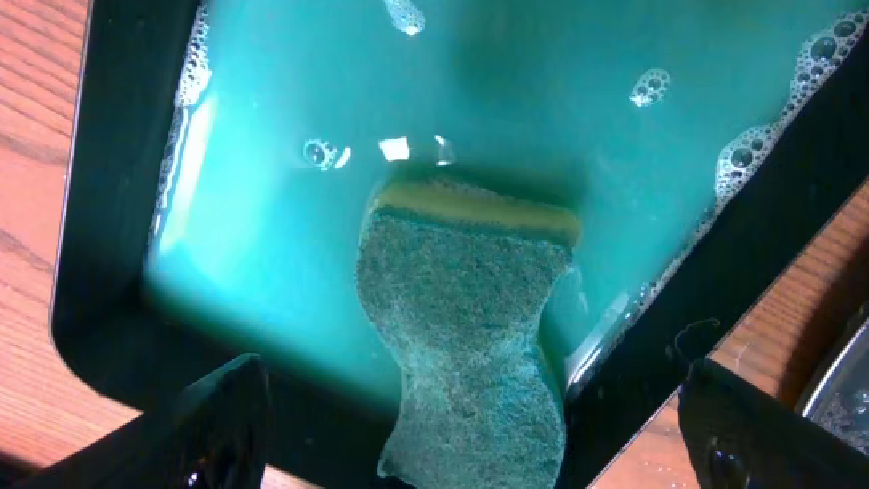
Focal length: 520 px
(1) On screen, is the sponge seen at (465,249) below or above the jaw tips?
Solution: Above
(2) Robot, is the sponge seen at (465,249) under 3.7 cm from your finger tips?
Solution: No
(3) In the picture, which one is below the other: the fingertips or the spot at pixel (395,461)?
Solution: The spot at pixel (395,461)
